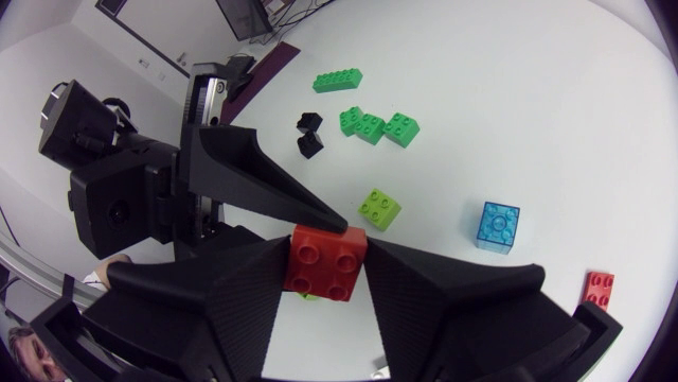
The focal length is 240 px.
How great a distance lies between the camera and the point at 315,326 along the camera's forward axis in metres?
0.23

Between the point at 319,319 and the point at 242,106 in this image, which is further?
the point at 242,106

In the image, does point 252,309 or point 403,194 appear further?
point 403,194

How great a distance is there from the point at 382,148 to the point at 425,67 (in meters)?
0.15

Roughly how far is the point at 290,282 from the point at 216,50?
2863mm

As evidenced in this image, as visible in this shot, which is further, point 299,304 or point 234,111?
point 234,111

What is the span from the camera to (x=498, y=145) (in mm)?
205

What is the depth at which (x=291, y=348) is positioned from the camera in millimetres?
235

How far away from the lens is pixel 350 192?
294 millimetres

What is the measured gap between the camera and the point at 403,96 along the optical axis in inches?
12.37

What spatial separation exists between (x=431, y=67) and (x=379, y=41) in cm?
15.9

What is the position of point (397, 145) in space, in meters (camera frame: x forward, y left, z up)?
(0.283, -0.082, 0.040)

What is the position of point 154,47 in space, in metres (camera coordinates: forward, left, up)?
(1.811, 1.913, 1.432)

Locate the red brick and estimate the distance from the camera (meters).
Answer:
(326,261), 0.098 meters

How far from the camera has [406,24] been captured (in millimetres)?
393

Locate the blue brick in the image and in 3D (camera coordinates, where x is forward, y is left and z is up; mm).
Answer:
(498, 227), at (146, -126, -36)

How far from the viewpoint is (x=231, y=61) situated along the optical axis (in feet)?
3.53

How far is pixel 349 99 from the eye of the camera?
14.98 inches

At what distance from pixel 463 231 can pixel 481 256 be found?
0.098 feet
